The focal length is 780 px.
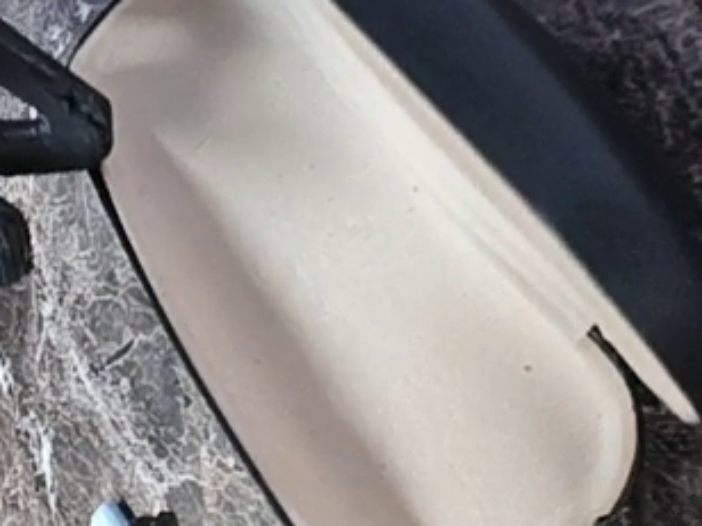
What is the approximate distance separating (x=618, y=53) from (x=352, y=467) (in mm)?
84

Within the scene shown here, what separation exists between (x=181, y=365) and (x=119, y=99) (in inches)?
2.75

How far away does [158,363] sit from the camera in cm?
20.6

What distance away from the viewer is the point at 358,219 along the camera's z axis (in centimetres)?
14.6

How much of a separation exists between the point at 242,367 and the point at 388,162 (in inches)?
1.85

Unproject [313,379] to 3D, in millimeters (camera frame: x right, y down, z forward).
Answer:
(-7, 21, 142)

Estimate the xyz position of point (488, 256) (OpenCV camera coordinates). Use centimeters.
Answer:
(2.3, -0.1, 12.7)

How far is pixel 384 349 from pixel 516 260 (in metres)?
0.030

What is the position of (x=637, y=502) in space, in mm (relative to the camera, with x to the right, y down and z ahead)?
(47, 41, 121)

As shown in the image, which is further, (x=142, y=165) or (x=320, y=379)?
(x=142, y=165)

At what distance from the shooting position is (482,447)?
0.401ft

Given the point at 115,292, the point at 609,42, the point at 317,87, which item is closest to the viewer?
the point at 609,42

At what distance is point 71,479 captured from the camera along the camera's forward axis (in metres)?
0.238

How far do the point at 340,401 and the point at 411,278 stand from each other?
2.5 cm

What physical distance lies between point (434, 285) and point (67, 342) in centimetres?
14.9

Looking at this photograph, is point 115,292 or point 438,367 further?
point 115,292

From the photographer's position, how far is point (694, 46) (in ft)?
0.377

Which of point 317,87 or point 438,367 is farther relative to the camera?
point 317,87

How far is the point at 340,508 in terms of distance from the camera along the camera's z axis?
0.416ft

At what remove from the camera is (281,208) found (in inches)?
6.19

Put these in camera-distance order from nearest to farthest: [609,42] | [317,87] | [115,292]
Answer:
[609,42], [317,87], [115,292]

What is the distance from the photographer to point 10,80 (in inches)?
5.93

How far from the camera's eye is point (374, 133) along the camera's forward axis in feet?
0.483
